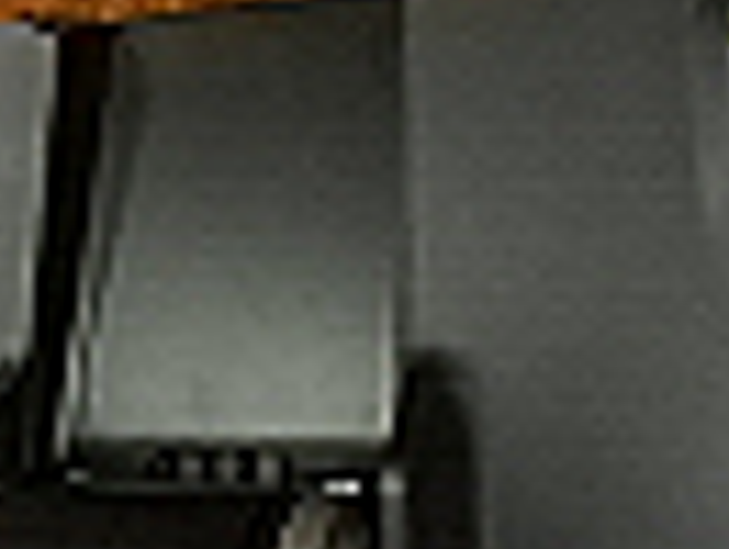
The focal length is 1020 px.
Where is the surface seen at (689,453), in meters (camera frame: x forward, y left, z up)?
(0.388, -0.123, -0.068)

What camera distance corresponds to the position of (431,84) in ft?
1.451

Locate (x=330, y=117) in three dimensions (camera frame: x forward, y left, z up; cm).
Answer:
(49.4, 1.6, 7.8)

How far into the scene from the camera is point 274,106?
504 mm

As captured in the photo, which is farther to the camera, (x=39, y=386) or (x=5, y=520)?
(x=39, y=386)

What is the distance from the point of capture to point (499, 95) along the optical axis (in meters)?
0.433

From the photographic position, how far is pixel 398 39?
49.3 cm

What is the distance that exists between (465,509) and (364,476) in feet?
0.149

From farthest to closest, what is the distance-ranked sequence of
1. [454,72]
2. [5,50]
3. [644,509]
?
[5,50] → [454,72] → [644,509]

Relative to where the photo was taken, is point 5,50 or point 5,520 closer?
point 5,520

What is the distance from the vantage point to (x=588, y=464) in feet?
1.294

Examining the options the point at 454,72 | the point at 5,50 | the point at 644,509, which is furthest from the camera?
the point at 5,50

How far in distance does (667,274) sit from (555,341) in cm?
5.2

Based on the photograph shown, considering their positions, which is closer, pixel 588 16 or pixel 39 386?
pixel 588 16

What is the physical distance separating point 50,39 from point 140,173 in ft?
0.284

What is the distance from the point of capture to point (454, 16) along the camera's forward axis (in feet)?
1.458

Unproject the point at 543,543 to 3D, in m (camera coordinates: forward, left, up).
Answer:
(0.391, -0.068, -0.102)

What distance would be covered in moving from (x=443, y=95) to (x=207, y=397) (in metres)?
0.177

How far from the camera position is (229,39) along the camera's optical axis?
20.62 inches

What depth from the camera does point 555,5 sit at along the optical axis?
0.432 m

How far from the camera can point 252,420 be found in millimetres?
467

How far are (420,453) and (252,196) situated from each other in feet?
0.527

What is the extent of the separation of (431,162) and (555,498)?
0.148m
